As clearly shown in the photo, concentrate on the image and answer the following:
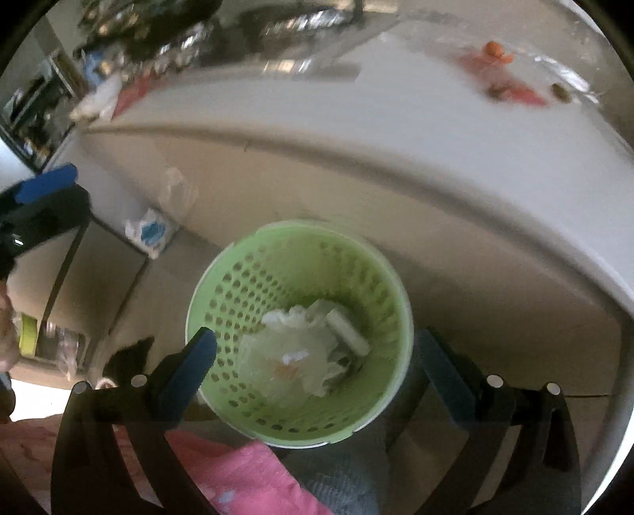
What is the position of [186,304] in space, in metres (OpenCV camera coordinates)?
(-0.640, 0.214, 1.071)

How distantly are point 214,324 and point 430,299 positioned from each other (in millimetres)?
305

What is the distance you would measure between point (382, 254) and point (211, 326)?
24.6 cm

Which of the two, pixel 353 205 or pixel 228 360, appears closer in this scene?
pixel 353 205

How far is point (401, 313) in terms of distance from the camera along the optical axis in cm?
24.2

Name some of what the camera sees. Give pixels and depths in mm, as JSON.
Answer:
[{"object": "green basket", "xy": [222, 285], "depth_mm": 318}]

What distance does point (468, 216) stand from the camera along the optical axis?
5.92 inches

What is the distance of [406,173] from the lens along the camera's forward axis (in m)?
0.144

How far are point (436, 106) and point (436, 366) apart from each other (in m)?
0.186

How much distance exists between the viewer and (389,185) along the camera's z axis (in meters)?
0.178

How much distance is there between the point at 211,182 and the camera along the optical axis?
37.5cm

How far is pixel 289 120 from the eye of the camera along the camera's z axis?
16.0 centimetres

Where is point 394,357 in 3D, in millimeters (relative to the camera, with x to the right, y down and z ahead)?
(85, 105, 242)

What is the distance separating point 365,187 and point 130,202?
1.340 m

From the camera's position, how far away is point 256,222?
1.477 feet

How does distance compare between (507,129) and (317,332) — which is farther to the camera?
(317,332)

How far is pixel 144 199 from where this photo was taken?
108.2cm

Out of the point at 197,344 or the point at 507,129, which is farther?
the point at 507,129
